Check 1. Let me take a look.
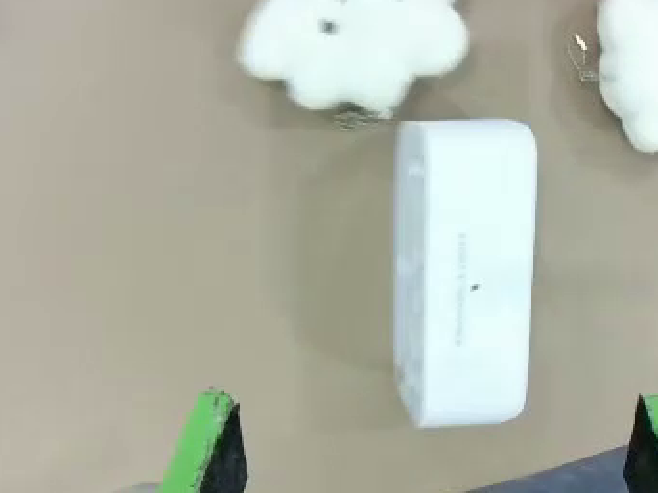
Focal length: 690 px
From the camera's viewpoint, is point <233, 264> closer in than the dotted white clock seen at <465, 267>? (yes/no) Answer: No.
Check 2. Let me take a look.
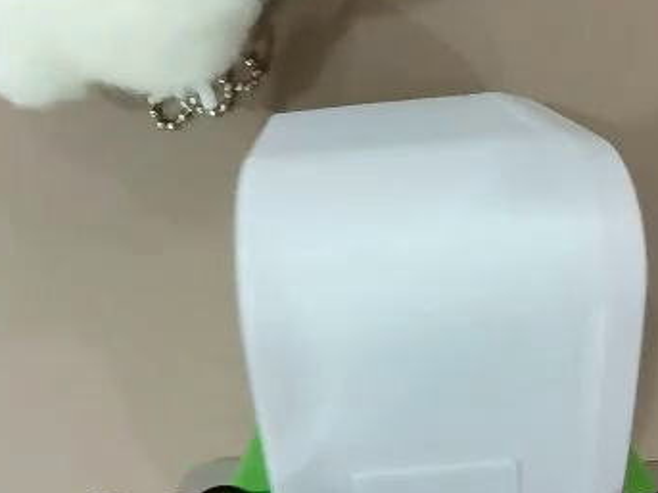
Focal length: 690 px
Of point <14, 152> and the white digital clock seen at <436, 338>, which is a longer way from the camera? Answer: Of point <14, 152> and the white digital clock seen at <436, 338>, the one with the larger depth is point <14, 152>.
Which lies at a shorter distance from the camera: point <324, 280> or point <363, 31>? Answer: Looking at point <324, 280> and point <363, 31>, the camera sits closer to point <324, 280>.
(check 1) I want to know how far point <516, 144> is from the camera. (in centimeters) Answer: The depth of point <516, 144> is 27.6 cm.
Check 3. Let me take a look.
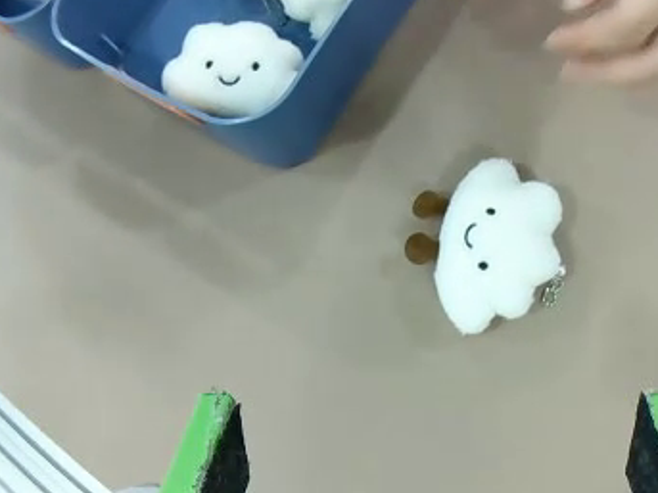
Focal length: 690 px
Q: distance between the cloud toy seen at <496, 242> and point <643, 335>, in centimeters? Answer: A string stretched from the cloud toy seen at <496, 242> to point <643, 335> would measure 11.3 cm.
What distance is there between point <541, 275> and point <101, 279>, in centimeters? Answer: As the crow flies, point <541, 275> to point <101, 279> is 30.2 cm.
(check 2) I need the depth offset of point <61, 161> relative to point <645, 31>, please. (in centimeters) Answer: The front-to-back separation from point <645, 31> back to point <61, 161> is 3.0 cm.
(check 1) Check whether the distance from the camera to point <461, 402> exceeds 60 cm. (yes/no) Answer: No.
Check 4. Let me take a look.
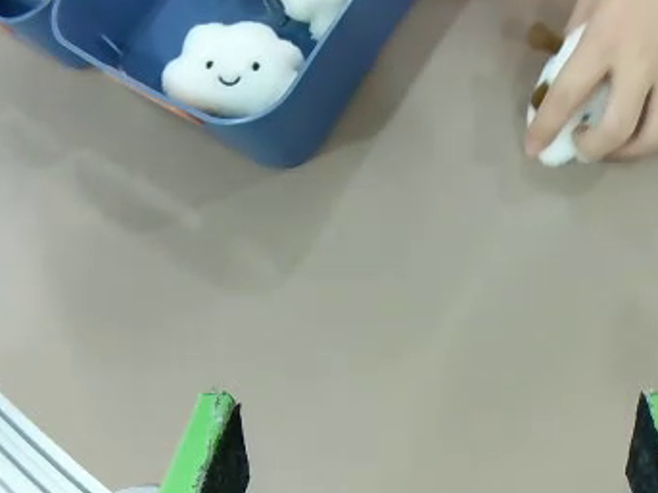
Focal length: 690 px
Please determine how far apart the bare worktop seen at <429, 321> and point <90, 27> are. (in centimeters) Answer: From the bare worktop seen at <429, 321> to point <90, 27> it is 31.6 cm.
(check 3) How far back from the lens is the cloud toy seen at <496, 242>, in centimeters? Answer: The distance from the camera to the cloud toy seen at <496, 242> comes out to 38.8 cm.
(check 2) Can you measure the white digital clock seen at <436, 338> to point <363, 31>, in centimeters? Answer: A straight line from the white digital clock seen at <436, 338> to point <363, 31> would be 8.1 cm long.
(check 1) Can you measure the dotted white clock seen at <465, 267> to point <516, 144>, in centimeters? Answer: The segment joining the dotted white clock seen at <465, 267> and point <516, 144> has a length of 5.5 cm.
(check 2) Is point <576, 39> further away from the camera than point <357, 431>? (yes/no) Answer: Yes.
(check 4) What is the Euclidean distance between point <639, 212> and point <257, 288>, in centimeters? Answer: As the crow flies, point <639, 212> to point <257, 288> is 25.2 cm.
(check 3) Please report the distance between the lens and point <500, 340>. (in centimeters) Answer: The camera sees point <500, 340> at a depth of 41.4 cm.
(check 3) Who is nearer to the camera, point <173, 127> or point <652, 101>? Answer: Looking at point <173, 127> and point <652, 101>, what sits nearer the lens is point <652, 101>.
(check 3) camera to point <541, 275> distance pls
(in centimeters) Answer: The camera sees point <541, 275> at a depth of 38.5 cm.
